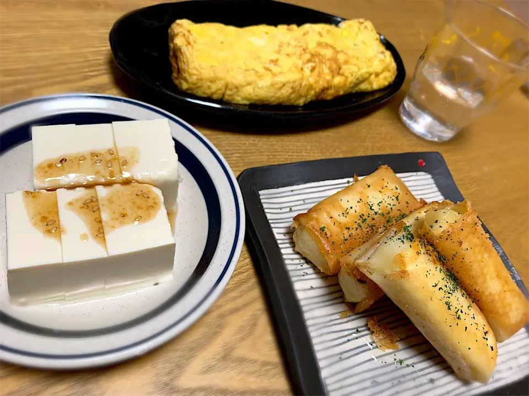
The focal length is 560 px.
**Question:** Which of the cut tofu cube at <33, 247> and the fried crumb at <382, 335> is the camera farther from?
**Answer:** The fried crumb

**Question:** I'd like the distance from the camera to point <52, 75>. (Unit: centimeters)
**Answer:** 36.7 centimeters

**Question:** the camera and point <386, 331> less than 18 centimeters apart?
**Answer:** No

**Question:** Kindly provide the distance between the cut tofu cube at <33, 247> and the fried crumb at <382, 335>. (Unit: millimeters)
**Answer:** 177 millimeters

